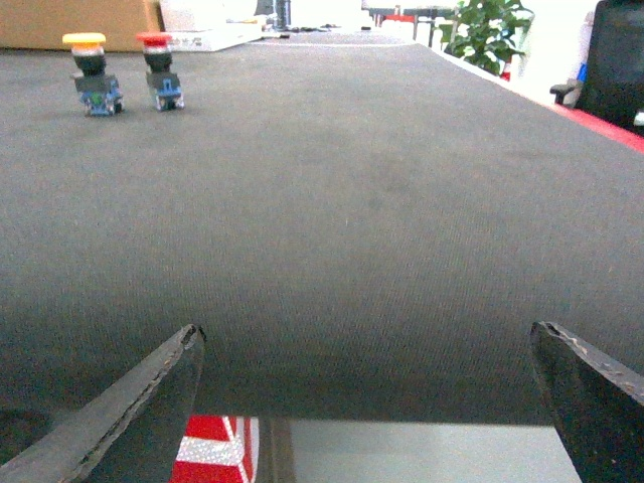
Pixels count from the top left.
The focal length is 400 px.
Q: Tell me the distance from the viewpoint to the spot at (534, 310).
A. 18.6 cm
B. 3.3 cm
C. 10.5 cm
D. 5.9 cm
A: A.
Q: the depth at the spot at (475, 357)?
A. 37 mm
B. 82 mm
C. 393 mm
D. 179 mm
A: D.
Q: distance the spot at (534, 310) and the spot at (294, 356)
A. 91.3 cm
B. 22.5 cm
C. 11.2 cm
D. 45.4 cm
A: C.
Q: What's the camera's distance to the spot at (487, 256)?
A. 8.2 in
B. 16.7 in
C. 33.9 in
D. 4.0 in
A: A.
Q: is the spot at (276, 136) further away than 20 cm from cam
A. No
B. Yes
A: B.
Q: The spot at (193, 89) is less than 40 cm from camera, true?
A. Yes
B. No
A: B.
